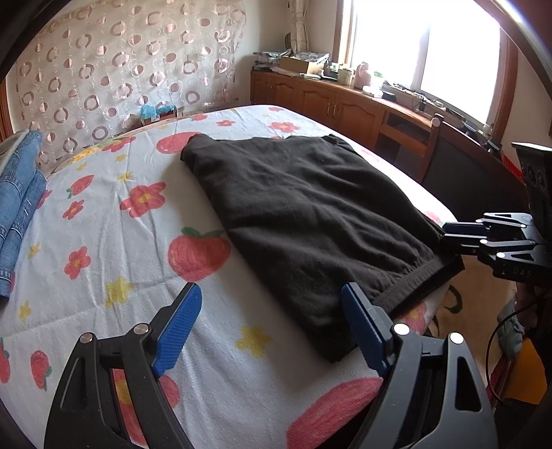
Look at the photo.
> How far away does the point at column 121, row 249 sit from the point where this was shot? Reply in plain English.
About 14.9cm.
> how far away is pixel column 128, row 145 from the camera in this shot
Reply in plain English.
That's 28.0cm.
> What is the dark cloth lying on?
A bed with a strawberry-print sheet.
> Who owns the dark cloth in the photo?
The photo can't show who owns the dark cloth.
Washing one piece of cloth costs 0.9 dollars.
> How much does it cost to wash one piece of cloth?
It costs 0.9 dollars.
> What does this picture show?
A dark piece of cloth is spread out on a bed with a strawberry-print sheet, with black gripper fingers in front and a wooden cabinet by a window behind.
